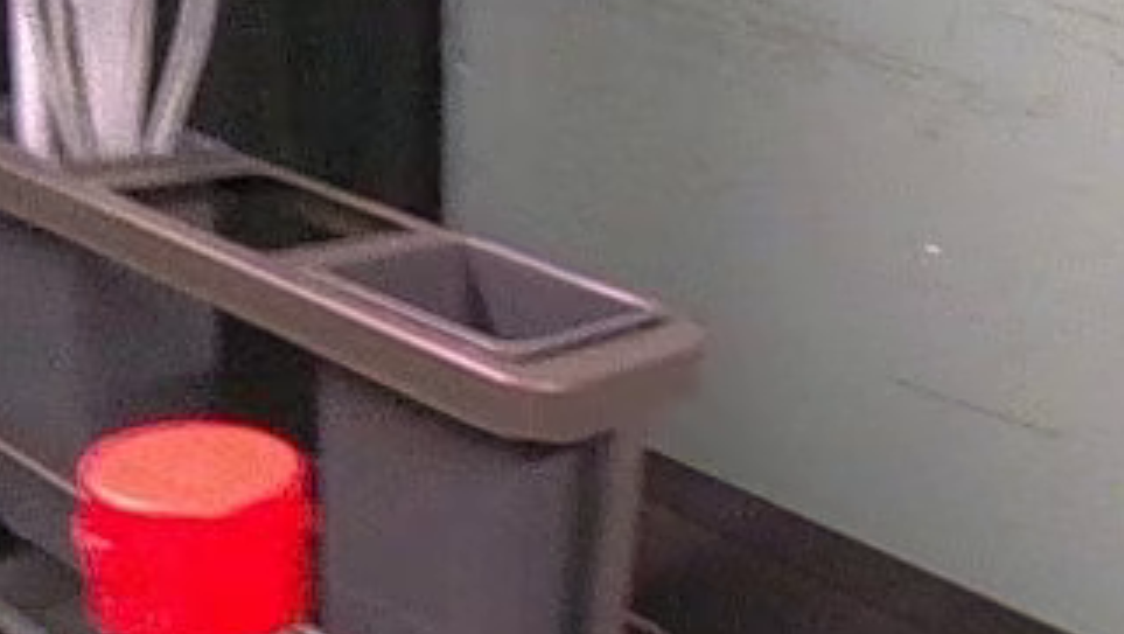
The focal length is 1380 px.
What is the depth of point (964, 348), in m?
0.86
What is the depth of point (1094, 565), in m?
0.86
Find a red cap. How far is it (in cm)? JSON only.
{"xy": [194, 516], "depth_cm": 17.6}
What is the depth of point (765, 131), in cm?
90.0
